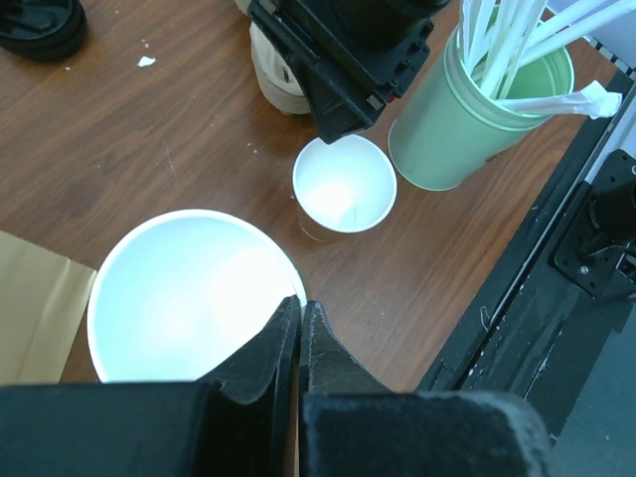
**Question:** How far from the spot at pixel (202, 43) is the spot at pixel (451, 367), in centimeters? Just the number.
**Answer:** 44.6

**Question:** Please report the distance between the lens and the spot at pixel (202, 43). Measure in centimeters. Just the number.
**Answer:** 43.4

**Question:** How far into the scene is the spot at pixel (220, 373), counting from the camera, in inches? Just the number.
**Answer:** 3.1

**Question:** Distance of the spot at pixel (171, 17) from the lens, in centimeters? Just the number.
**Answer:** 43.5

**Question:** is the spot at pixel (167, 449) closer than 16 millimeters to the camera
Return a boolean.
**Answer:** False

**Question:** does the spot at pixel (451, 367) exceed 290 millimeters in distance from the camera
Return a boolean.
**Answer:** True

